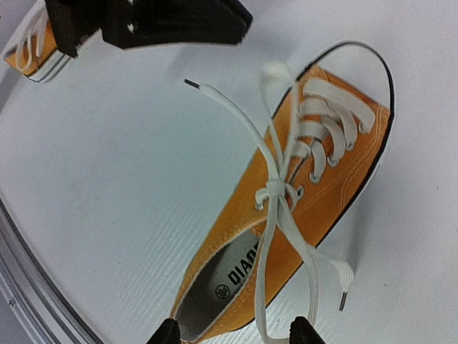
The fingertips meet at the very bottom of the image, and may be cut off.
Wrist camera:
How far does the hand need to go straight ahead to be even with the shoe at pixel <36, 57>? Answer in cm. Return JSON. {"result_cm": 25.0}
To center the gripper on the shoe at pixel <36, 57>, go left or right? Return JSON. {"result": "left"}
